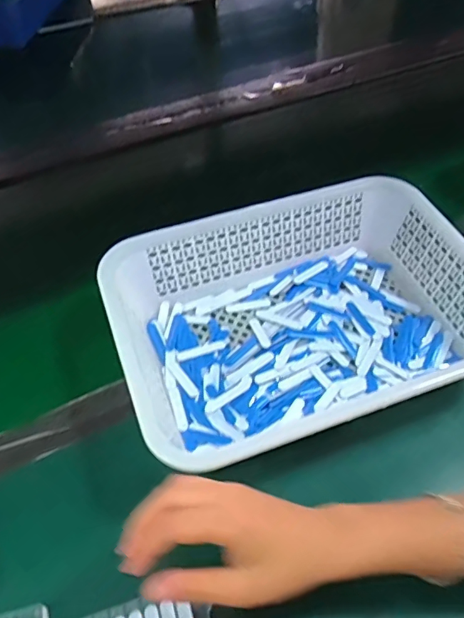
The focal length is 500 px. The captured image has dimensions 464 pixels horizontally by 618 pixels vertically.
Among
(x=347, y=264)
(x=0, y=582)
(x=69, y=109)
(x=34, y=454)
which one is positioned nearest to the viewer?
(x=0, y=582)

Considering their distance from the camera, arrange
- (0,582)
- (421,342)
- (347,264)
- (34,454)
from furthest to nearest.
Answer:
1. (347,264)
2. (421,342)
3. (34,454)
4. (0,582)

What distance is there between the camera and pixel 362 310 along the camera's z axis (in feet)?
1.826

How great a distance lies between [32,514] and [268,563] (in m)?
0.239

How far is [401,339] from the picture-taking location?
52.5cm

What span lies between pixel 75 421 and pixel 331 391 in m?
0.252

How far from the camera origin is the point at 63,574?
38.9 centimetres

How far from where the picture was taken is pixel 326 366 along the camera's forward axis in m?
0.509

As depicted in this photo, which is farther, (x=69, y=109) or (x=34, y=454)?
(x=69, y=109)

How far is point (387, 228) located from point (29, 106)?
100.0 centimetres

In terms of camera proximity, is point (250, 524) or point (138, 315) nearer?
point (250, 524)

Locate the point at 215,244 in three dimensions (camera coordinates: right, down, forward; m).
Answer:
(-0.016, -0.070, 0.558)

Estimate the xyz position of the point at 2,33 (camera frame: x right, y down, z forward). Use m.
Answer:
(-0.454, -0.544, 1.072)

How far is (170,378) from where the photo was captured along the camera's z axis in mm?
502

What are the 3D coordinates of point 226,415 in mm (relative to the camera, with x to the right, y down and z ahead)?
(-4, 102, 464)

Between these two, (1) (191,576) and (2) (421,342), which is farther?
(2) (421,342)

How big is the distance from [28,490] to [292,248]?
378mm

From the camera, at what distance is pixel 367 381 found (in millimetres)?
493

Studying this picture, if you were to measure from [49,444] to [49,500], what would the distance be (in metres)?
0.054

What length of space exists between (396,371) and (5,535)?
1.279 ft

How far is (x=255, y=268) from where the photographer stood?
1.937 ft

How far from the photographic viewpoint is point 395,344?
1.714ft

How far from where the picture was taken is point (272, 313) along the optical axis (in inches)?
21.84
